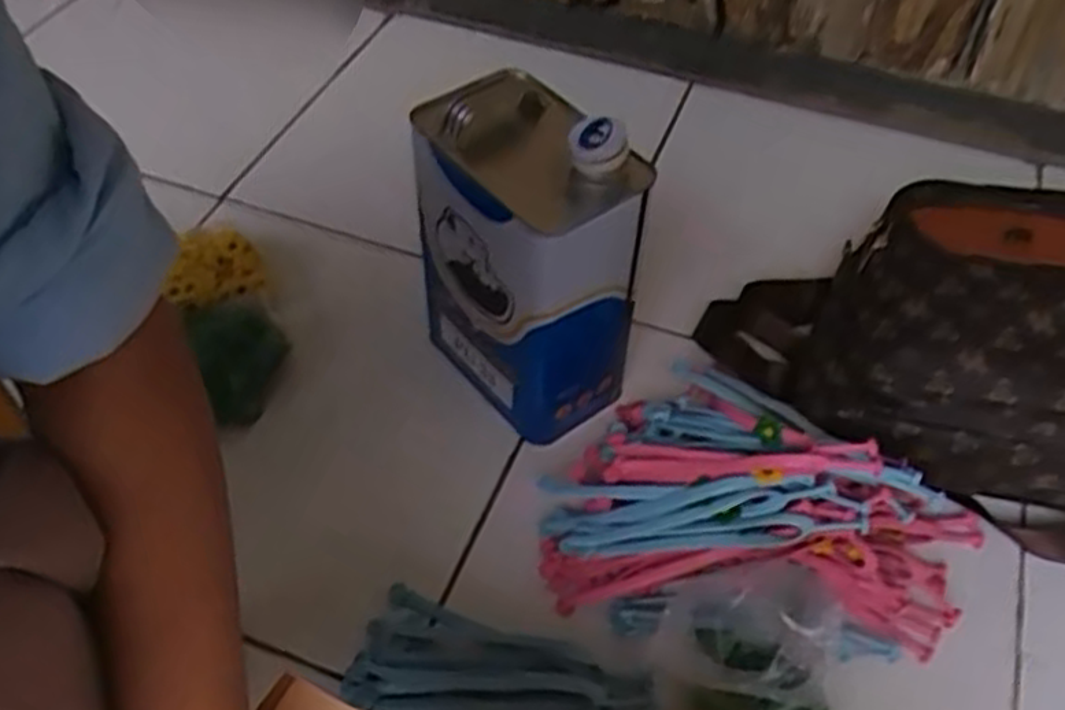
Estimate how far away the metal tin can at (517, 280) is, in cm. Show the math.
Edge pixels: (515, 69), (550, 444)
Real size ≈ 29.7 cm
Apparent size = √((550 - 515)² + (444 - 69)²) = 377 px
Focal length ≈ 910 px
Depth = focal length × real size / apparent size = 910 × 29.7 / 377 = 71.7 cm
